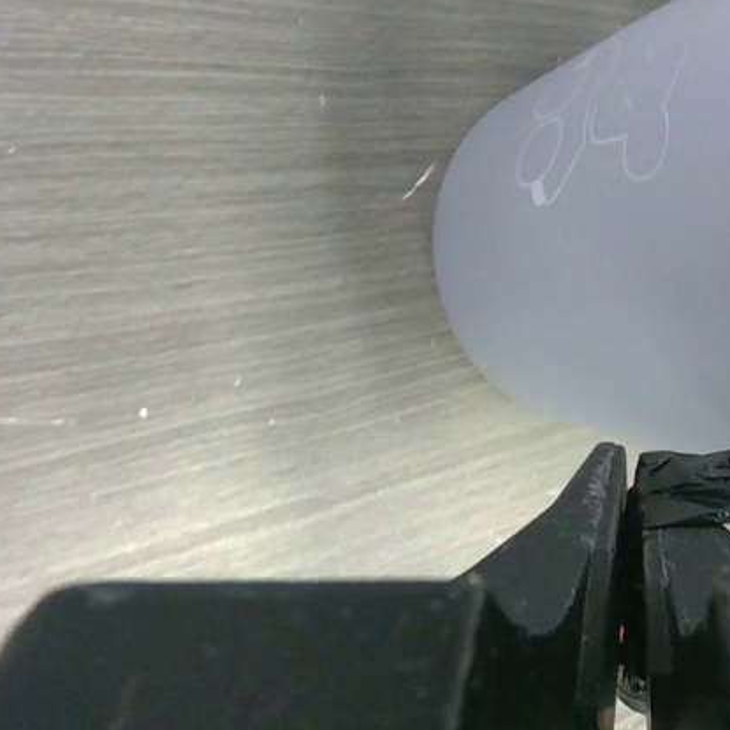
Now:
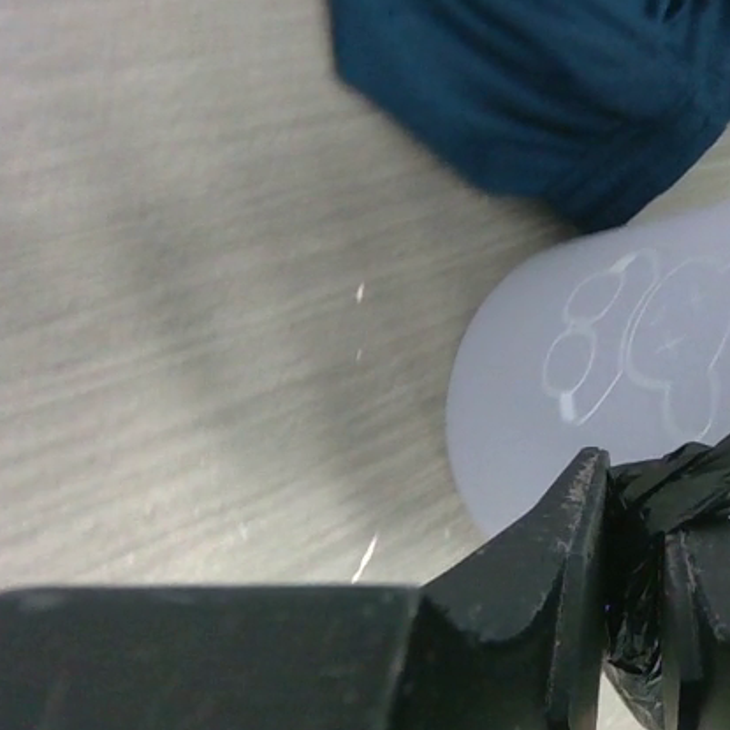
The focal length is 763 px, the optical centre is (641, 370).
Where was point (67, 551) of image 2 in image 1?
[175, 42]
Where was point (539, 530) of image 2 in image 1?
on the gripper
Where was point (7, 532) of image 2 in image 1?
out of view
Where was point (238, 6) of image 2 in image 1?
out of view
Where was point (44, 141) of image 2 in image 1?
out of view
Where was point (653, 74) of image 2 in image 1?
out of view
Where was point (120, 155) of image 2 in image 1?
out of view
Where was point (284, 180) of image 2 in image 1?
out of view
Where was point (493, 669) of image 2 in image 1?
on the gripper
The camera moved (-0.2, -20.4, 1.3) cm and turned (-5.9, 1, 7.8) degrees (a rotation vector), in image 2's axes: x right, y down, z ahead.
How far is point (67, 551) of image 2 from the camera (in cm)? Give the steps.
In image 1: (175, 42)
Lens distortion: too large to triangulate
Depth ≈ 27.6 cm
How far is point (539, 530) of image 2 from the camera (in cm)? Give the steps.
In image 1: it moves with the camera, so can't triangulate
Depth ≈ 9.8 cm
